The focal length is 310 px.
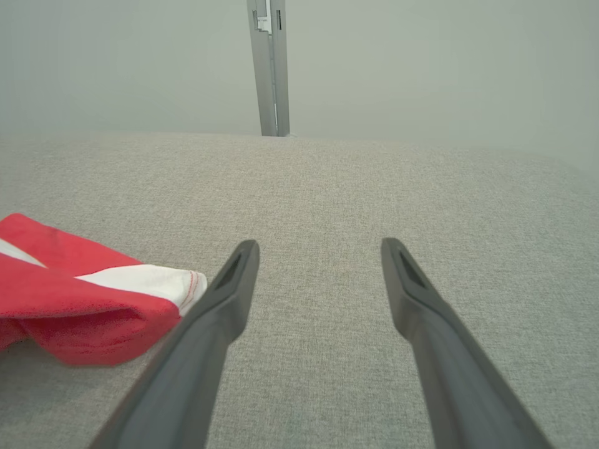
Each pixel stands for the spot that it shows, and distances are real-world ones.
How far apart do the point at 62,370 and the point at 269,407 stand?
12.3cm

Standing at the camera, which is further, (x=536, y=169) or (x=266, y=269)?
(x=536, y=169)

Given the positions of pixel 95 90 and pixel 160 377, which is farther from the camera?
pixel 95 90

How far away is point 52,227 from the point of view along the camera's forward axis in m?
0.249

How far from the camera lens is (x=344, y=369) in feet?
0.593

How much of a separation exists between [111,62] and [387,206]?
0.699 metres

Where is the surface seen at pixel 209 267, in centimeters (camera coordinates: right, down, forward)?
(-6.8, 3.3, 23.6)

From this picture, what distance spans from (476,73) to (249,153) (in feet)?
1.729

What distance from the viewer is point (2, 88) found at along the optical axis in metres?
0.719

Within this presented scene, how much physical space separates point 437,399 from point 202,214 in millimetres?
255

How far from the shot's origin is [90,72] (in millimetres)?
678

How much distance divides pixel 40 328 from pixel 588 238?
42.4 centimetres

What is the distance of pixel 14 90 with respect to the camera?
72.0 cm

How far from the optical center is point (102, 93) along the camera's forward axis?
27.65 inches

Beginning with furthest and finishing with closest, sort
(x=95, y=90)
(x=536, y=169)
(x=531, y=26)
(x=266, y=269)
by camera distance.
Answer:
(x=95, y=90) > (x=531, y=26) > (x=536, y=169) > (x=266, y=269)

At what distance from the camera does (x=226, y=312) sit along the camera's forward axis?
0.083m

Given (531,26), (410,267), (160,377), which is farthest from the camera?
(531,26)

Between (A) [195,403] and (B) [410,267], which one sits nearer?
(A) [195,403]

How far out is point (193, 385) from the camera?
0.065 metres

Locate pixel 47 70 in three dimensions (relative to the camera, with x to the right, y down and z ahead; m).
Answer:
(-0.571, -0.349, 0.684)

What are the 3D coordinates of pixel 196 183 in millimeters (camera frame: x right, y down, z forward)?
(-109, -44, 327)

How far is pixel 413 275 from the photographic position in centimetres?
8.9

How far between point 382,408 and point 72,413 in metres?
0.164
